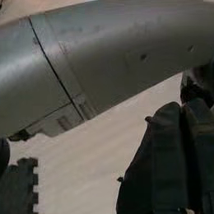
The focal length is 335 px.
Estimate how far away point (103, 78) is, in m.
0.227
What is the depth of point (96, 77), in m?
0.224
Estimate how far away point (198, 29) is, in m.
0.261
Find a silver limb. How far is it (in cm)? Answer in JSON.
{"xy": [92, 64], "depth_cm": 21.8}
